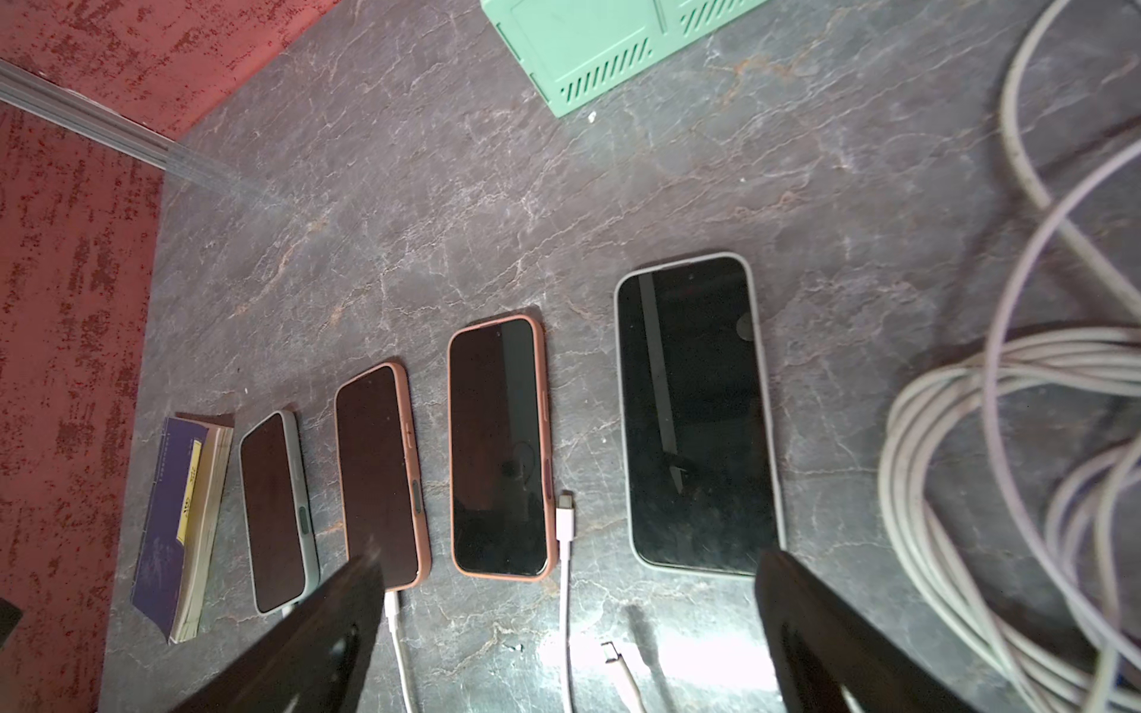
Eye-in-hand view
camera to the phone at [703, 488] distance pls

202 mm.

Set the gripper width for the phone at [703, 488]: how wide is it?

74 mm.

